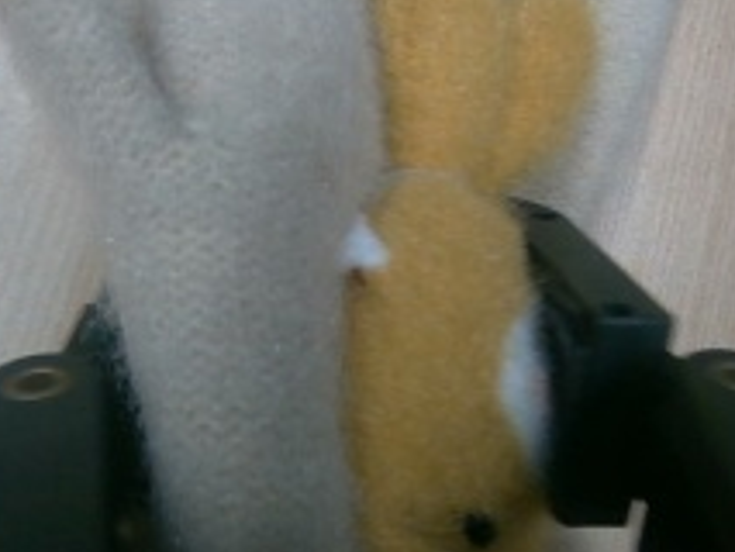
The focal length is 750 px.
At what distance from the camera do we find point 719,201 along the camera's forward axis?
12.7 cm

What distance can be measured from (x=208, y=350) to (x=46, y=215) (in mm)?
62

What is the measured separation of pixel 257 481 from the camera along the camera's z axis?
6.1 centimetres

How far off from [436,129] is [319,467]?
37mm

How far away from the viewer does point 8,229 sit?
0.357ft

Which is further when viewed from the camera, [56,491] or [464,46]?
[464,46]

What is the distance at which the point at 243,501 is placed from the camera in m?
0.061

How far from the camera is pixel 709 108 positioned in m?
0.128

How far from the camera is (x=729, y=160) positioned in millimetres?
128

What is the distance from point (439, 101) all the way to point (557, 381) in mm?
30

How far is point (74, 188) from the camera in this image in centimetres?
11.1

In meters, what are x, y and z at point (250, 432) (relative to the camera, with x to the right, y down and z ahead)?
(-0.010, 0.013, 0.061)

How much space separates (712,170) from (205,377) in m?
0.098

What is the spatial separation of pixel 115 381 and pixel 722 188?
0.102 m

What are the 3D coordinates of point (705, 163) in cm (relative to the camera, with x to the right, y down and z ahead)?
(5.4, -1.8, 12.7)

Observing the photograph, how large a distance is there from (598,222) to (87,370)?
3.26 inches

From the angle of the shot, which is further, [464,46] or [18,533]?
[464,46]

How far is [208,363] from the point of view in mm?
62

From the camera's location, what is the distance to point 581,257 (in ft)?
0.266

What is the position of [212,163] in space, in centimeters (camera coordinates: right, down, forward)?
(-1.4, -1.0, 6.4)
